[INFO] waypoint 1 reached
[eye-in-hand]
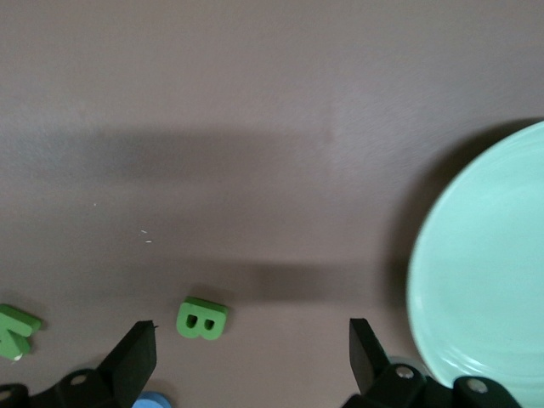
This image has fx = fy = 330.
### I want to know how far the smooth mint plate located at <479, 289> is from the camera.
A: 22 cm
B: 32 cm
A: 22 cm

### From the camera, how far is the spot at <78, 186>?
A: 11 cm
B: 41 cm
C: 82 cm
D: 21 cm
D: 21 cm

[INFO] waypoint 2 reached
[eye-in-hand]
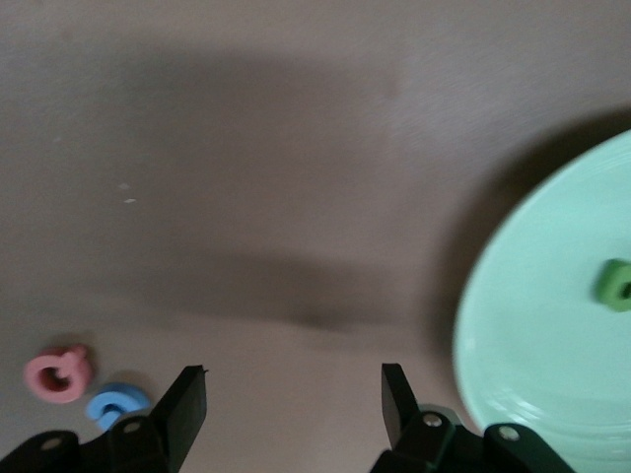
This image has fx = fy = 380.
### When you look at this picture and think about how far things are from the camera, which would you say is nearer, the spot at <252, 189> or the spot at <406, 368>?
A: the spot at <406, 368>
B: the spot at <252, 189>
B: the spot at <252, 189>

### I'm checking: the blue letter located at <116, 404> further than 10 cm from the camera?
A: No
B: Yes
B: Yes

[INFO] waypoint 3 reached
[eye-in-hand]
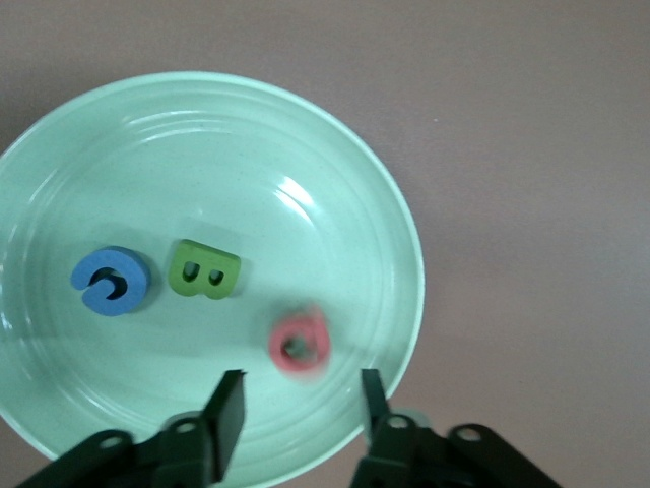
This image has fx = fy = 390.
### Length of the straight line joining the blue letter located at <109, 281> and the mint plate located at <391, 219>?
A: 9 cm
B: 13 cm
B: 13 cm

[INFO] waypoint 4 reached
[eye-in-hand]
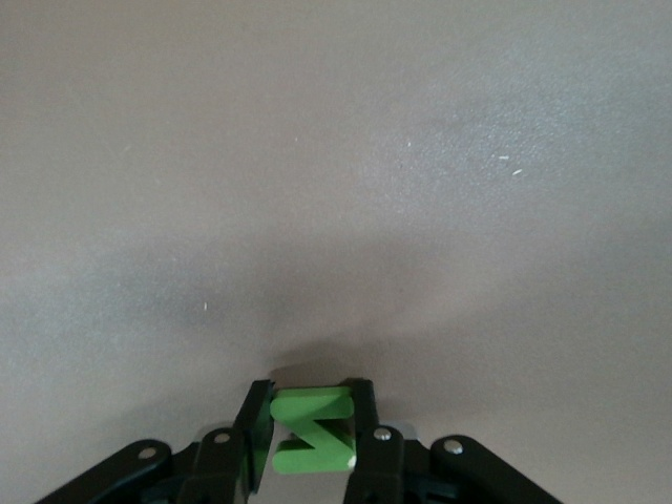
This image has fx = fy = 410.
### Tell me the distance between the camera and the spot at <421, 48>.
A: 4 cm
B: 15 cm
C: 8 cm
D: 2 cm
B: 15 cm

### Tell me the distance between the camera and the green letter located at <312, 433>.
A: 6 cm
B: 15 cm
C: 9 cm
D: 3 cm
B: 15 cm

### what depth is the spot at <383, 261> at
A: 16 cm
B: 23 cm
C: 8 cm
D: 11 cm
A: 16 cm

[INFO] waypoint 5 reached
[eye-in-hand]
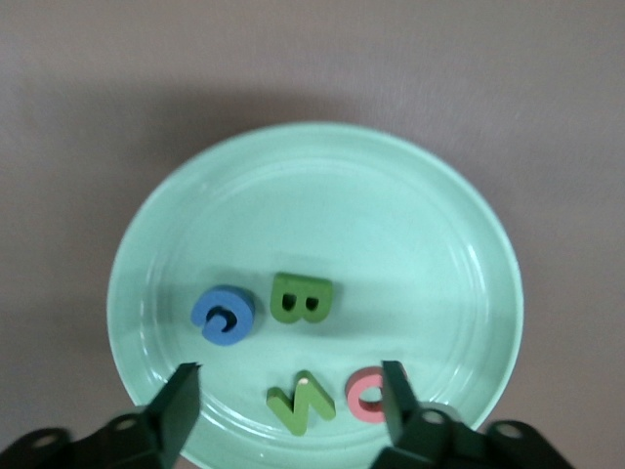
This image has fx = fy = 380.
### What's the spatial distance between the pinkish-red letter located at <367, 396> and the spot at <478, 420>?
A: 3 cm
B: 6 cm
B: 6 cm

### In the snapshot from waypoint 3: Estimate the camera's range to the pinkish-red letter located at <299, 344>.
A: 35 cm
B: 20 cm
B: 20 cm

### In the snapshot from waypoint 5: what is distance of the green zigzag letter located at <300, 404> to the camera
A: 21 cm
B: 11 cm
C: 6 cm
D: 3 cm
A: 21 cm

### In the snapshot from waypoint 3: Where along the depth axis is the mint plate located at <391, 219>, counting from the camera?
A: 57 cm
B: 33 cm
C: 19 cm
C: 19 cm

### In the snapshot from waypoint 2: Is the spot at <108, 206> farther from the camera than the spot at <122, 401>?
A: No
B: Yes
A: No

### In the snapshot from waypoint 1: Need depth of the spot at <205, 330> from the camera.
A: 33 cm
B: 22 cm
B: 22 cm

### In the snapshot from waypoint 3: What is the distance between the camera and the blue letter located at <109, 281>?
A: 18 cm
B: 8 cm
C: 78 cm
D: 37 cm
A: 18 cm

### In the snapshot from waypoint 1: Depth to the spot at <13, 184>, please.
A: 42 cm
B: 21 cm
B: 21 cm

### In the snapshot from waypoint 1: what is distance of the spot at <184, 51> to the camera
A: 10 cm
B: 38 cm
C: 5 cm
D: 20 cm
D: 20 cm

